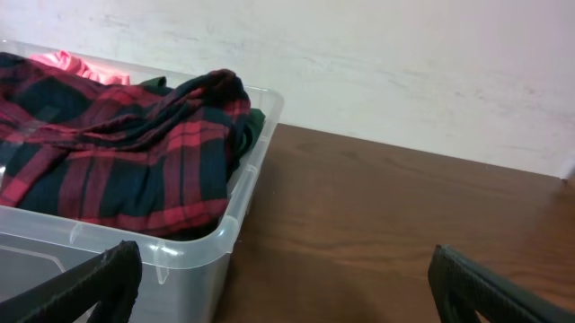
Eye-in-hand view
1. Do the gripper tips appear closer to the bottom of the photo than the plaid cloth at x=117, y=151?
yes
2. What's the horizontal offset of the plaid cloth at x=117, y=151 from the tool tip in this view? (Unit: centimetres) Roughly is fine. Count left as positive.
13
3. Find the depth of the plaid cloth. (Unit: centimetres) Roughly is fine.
23
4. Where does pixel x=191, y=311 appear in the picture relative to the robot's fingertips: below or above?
below
